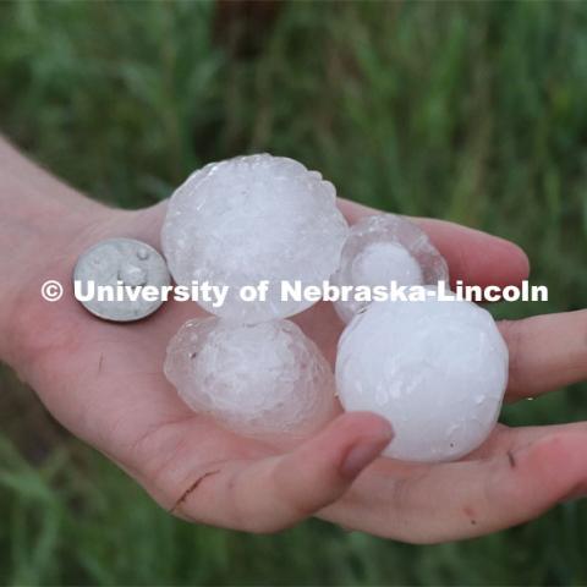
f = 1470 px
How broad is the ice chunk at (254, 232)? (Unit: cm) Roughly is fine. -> 5cm
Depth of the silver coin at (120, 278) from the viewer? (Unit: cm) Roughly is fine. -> 37cm
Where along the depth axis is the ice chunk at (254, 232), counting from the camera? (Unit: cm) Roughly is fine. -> 35cm
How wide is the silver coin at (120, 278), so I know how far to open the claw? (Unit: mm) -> 24mm
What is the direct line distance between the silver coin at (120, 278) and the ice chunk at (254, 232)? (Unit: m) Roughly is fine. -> 0.04m
